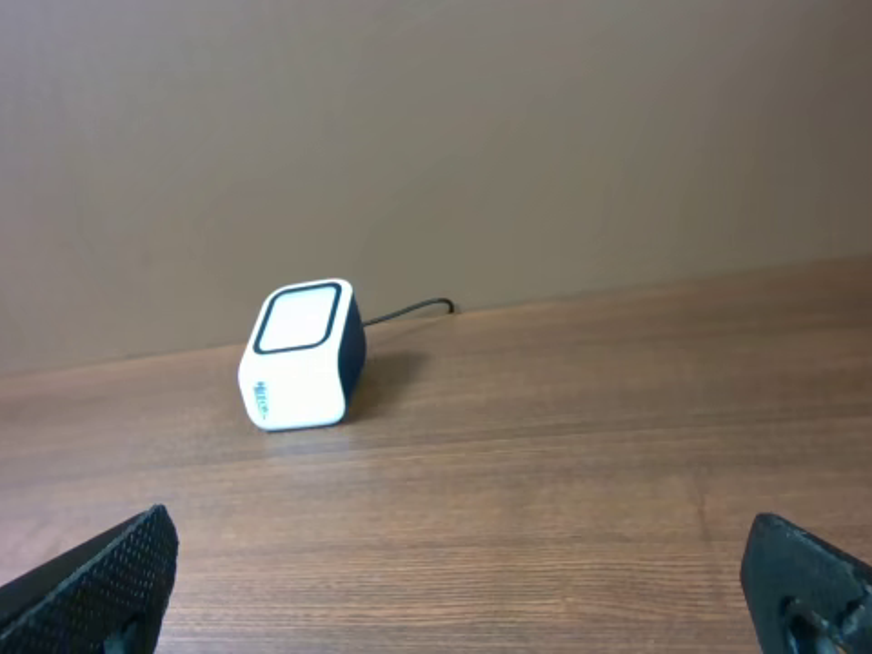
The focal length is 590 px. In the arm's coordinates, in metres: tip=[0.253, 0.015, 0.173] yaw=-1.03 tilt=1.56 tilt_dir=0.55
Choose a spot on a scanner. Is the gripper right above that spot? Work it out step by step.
Scanner: at (304, 351)
Spot straight below the gripper: below the picture
Gap right in the picture ≈ -0.161 m
Gap up in the picture ≈ 0.360 m
Picture right, in the arm's axes = (cos(yaw), sin(yaw)) = (cos(-1.03), sin(-1.03)) = (0.515, -0.857)
Picture up, in the arm's axes = (-sin(yaw), cos(yaw)) = (0.857, 0.515)
Move = gap right · picture right + gap up · picture up = -0.161 · (0.515, -0.857) + 0.360 · (0.857, 0.515) = (0.226, 0.323) m
New position = tip + move = (0.253, 0.015) + (0.226, 0.323) = (0.479, 0.338) m
Distance to move = √(0.226² + 0.323²) = 0.394 m
Lined up (within 0.02 m)? 0.394 ≥ 0.02, so no
